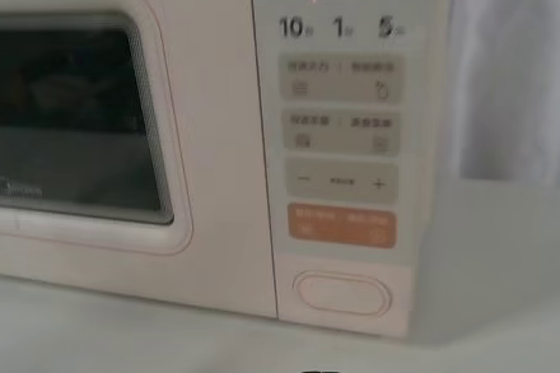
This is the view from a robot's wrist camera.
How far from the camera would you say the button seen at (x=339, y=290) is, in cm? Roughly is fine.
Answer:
Estimated at 29 centimetres.
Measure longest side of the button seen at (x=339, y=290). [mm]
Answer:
About 58 millimetres, I think.
